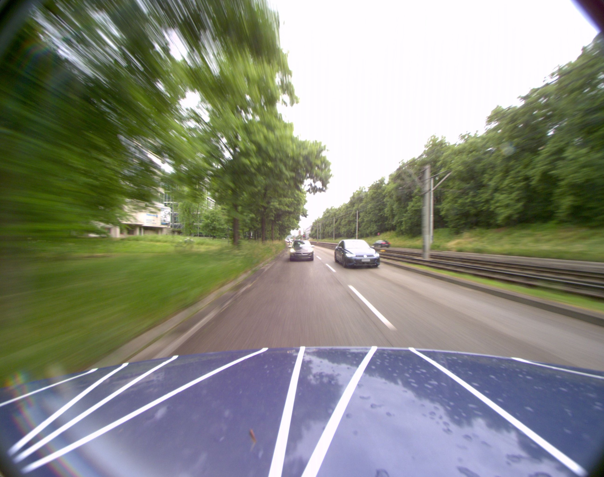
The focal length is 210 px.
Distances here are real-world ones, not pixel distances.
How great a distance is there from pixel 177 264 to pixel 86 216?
3.93 metres

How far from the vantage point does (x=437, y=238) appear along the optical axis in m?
33.5

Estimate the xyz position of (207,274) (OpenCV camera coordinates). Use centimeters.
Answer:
(-283, 99, 630)

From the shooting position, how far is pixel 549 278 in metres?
8.90

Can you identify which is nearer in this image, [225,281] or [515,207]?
[225,281]

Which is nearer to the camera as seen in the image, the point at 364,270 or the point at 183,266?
the point at 183,266

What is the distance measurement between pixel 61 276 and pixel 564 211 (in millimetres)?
31721

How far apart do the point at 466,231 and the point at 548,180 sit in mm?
10191

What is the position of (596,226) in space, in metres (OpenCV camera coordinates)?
(24.01, -1.15, 17.36)

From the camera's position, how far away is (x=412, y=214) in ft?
132

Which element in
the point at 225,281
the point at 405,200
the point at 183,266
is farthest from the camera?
the point at 405,200

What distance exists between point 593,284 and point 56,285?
635 inches

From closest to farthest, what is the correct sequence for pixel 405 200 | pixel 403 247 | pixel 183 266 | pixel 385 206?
1. pixel 183 266
2. pixel 403 247
3. pixel 405 200
4. pixel 385 206

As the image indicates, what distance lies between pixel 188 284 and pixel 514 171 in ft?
109

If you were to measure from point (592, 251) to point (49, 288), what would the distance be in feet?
91.2

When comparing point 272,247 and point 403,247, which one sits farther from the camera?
point 403,247

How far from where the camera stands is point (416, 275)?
881 centimetres

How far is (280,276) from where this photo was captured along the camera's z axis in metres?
9.72

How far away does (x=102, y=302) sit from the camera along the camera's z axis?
9.96 feet

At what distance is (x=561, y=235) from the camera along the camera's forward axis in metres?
18.9

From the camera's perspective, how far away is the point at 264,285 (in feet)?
25.6

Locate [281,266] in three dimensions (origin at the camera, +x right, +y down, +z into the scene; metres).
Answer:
(-1.37, 1.59, 13.28)

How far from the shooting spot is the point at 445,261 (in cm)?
1499
